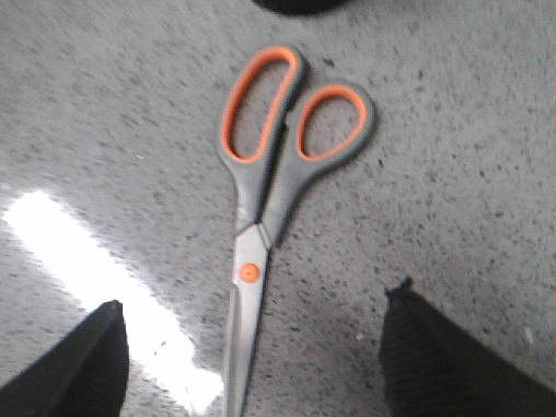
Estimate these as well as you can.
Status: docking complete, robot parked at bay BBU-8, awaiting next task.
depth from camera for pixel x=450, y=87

28.6 cm.

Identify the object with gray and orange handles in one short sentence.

It is a pair of scissors.

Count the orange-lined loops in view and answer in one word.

Two

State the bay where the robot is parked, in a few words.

Bay BBU-8

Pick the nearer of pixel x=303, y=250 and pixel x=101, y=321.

Pixel x=101, y=321.

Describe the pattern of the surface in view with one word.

Speckled

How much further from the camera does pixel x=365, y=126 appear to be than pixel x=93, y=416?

17.9 cm.

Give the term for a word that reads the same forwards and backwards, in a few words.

A palindrome

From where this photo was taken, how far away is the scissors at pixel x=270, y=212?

26.4 cm.

